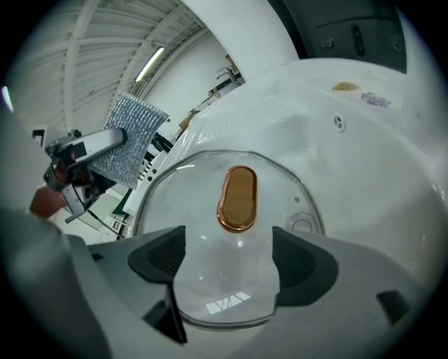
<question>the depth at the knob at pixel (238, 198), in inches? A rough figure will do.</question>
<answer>4 inches</answer>
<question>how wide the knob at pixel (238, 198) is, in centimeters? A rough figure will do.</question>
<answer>3 centimeters</answer>
